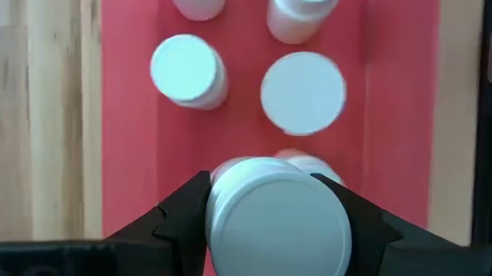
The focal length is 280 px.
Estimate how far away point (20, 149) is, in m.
0.225
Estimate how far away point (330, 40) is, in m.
0.217
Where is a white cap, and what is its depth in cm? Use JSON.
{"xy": [303, 89], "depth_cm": 15.2}
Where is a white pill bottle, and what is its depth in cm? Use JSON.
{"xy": [303, 2], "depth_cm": 14.7}
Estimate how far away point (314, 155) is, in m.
0.221
